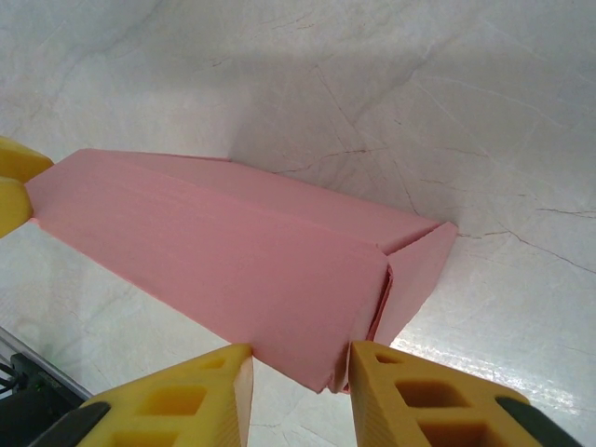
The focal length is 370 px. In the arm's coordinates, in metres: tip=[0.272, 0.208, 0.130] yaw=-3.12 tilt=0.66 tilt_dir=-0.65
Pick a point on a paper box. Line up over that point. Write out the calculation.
Paper box: pixel (294, 269)
Going straight down, the gripper lands at: (299, 362)
Offset right in the picture ≈ -0.005 m
Offset up in the picture ≈ 0.022 m
Picture right, in the arm's axes = (cos(yaw), sin(yaw)) = (cos(-3.12), sin(-3.12)) = (-1.000, -0.022)
Picture up, in the arm's axes = (-sin(yaw), cos(yaw)) = (0.022, -1.000)
Move = offset right · picture right + offset up · picture up = -0.005 · (-1.000, -0.022) + 0.022 · (0.022, -1.000) = (0.005, -0.022) m
Goal = tip + move = (0.272, 0.208) + (0.005, -0.022) = (0.277, 0.186) m
Length of the move = √(0.005² + (-0.022)²) = 0.023 m
Lined up already (within 0.02 m)? 0.023 ≥ 0.02, so no
